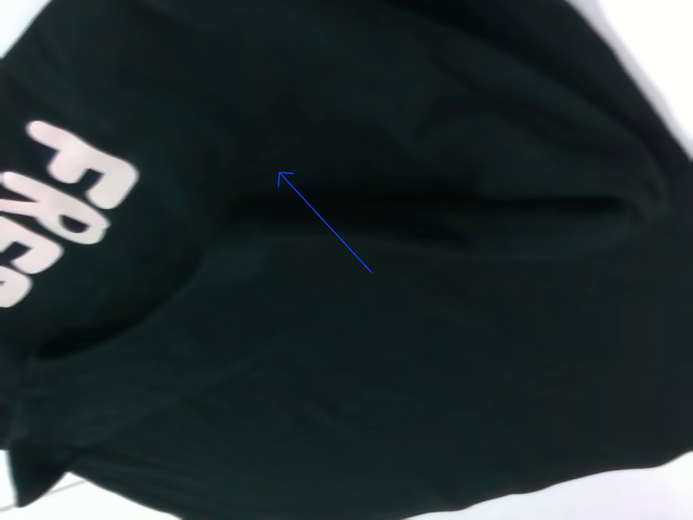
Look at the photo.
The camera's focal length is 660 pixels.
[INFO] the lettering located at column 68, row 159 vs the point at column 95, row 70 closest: the point at column 95, row 70
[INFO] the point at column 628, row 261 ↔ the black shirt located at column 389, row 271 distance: 11.0 centimetres
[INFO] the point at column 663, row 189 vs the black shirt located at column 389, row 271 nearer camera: the point at column 663, row 189
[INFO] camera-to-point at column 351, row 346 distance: 37.5 centimetres
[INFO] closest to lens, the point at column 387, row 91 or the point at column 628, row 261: the point at column 387, row 91
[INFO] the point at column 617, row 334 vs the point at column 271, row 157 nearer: the point at column 271, row 157
